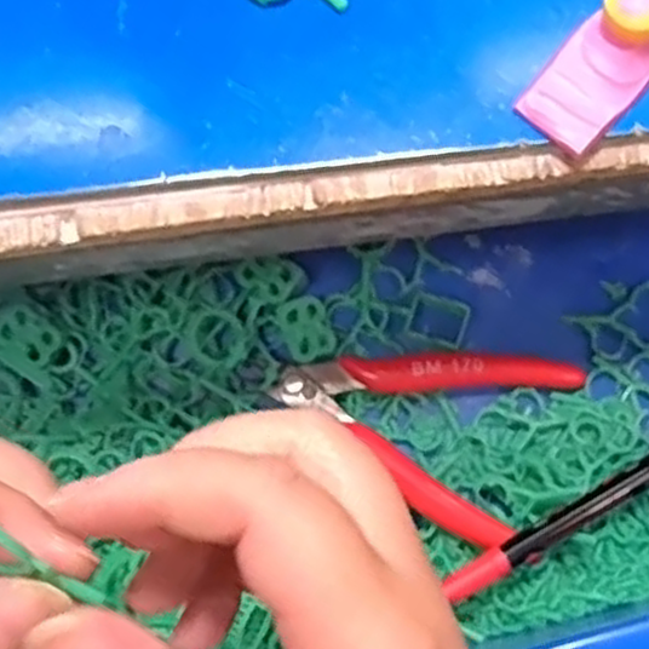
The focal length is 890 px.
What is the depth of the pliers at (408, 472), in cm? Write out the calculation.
Opposite edges: (273, 386), (583, 386)
Physical size across the view ≈ 11.5 cm
Size in the image = 583 - 273 = 310 px
Distance = focal length · physical size / size in the image = 890 · 11.5 / 310 = 33.0 cm
